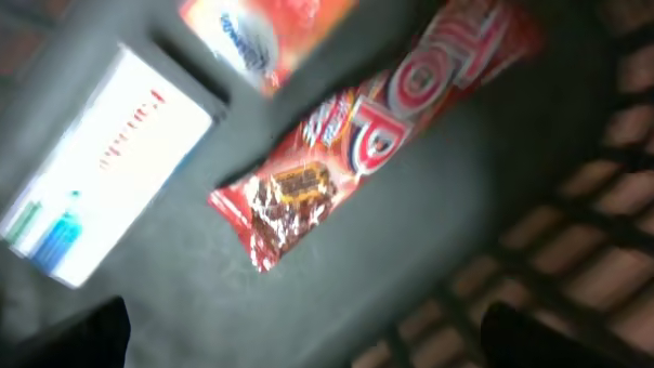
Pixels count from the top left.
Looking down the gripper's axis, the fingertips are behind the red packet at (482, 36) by 4 inches.
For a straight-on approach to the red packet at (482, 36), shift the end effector 3 inches to the right and 3 inches up.
